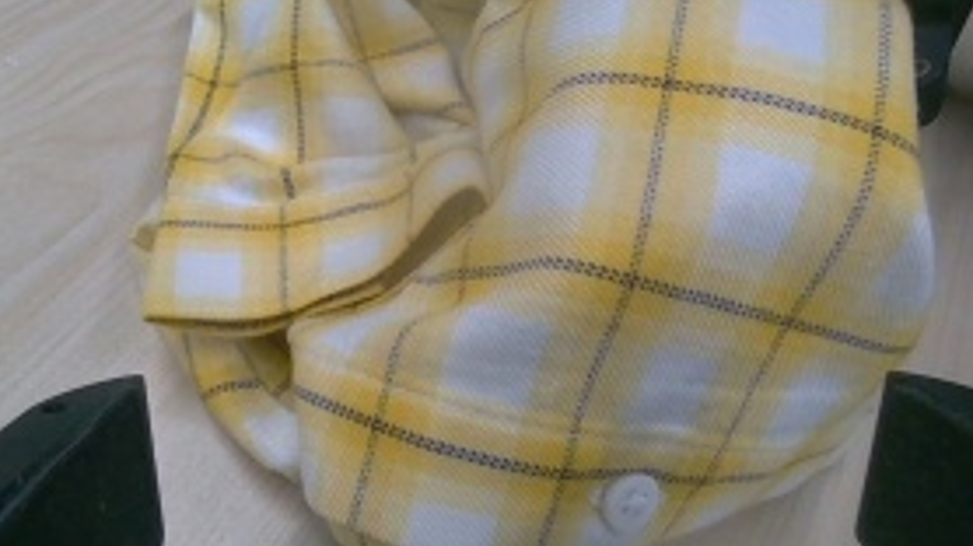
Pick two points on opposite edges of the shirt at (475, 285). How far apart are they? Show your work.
Actual span ≈ 13.6 cm
Edges: (145, 285), (932, 285)
Apparent span = 932 - 145 = 787 px
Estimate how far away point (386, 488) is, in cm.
11.1
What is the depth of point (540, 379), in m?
0.106
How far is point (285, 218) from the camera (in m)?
0.165
